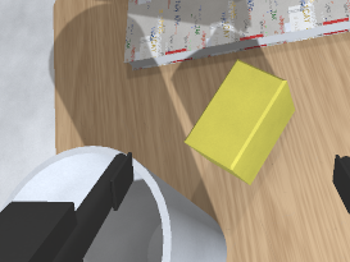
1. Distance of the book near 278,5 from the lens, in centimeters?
25.2
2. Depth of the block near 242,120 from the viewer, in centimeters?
19.8
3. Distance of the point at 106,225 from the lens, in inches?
8.2
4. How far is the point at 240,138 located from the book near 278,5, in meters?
0.118
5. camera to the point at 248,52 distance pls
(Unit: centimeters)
26.5
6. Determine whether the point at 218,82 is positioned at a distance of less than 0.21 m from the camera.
no
